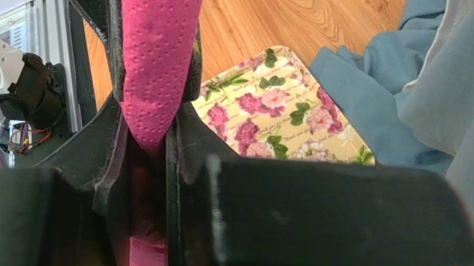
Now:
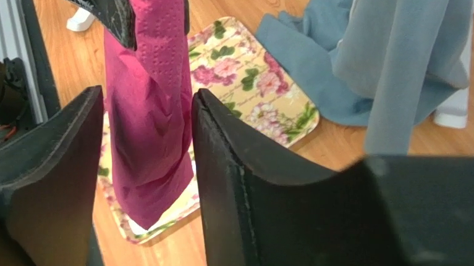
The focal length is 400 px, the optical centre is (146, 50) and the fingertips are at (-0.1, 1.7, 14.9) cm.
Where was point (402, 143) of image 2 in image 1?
out of view
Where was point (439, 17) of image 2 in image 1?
out of view
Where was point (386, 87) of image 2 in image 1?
out of view
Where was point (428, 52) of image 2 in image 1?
out of view
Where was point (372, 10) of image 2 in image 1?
[465, 53]
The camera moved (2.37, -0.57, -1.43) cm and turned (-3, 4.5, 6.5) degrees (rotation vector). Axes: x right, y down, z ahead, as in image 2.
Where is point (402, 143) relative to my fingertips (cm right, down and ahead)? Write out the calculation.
In image 1: out of view, so can't triangulate
Estimated depth ≈ 30.5 cm
Right of the camera ≈ 19.7 cm
Down from the camera ≈ 7.2 cm
Offset = (right, down, depth) − fingertips = (19.7, 7.2, 30.5) − (-0.1, 1.7, 14.9) = (19.8, 5.5, 15.6) cm
Between the fingers? no
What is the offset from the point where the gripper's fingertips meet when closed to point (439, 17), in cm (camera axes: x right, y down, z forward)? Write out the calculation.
In image 1: out of view, so can't triangulate
Estimated depth ≈ 23.1 cm
Right of the camera ≈ 17.1 cm
Down from the camera ≈ -1.9 cm
Offset = (right, down, depth) − fingertips = (17.1, -1.9, 23.1) − (-0.1, 1.7, 14.9) = (17.2, -3.6, 8.2) cm
Between the fingers? no
